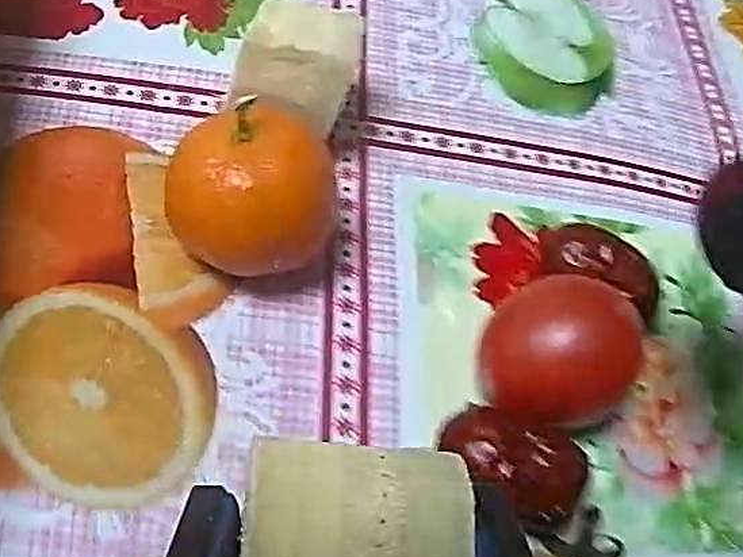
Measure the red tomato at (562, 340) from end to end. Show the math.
Actual size ≈ 3.0 cm
Opposite edges: (545, 422), (577, 275)
Apparent size = √((577 - 545)² + (422 - 275)²) = 150 px
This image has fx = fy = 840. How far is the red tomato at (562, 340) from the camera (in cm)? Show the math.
Depth = focal length · actual size / apparent size = 840 · 3.0 / 150 = 16.8 cm
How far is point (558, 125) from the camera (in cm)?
22.9
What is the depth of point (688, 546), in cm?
17.2
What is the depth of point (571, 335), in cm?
15.9
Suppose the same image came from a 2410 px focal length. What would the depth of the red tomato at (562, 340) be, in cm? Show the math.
Depth = focal length · actual size / apparent size = 2410 · 3.0 / 150 = 48.2 cm
